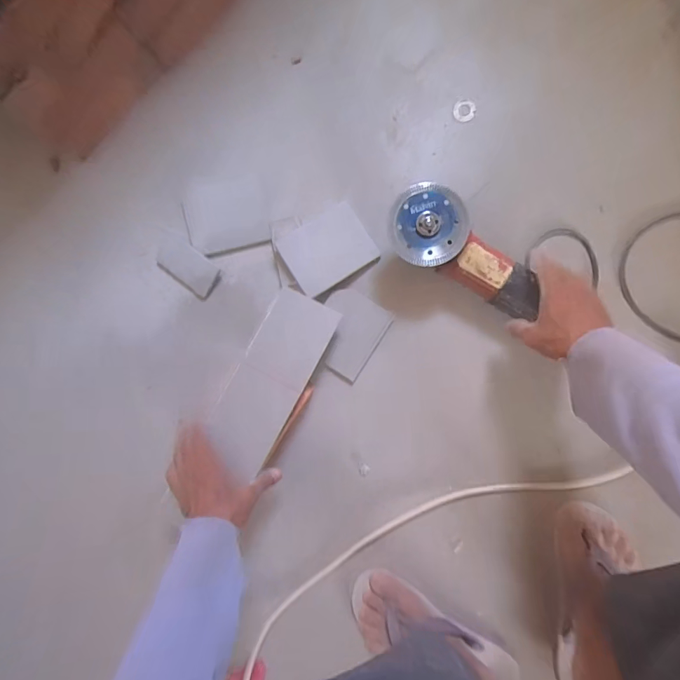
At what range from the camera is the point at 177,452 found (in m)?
0.504

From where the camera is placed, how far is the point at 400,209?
487 mm

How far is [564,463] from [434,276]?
1.056 feet

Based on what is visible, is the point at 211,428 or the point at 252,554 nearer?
the point at 211,428

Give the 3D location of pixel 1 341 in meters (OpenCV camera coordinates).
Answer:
(-0.567, 0.002, 0.657)

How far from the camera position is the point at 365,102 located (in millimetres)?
568

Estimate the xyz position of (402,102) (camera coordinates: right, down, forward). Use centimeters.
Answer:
(9.0, -34.1, 56.5)

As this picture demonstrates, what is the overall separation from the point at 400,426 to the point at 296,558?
0.830 feet

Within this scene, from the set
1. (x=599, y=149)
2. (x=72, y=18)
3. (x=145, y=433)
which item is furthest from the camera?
(x=145, y=433)

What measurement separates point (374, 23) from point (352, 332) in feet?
1.438

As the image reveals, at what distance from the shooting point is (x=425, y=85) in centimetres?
55.9

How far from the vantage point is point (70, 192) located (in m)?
0.812

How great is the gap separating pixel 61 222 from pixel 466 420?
2.916ft

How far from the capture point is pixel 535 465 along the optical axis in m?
0.559

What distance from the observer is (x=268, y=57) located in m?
0.571

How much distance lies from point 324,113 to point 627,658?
773mm

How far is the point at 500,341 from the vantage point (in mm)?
556

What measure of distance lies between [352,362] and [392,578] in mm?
317

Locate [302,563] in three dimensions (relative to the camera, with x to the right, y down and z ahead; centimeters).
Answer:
(-5.6, 33.6, 59.0)

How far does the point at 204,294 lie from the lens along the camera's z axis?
0.589 meters

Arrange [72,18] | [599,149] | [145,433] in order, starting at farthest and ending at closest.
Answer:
[145,433] > [599,149] > [72,18]

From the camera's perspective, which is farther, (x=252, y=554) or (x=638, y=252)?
(x=252, y=554)
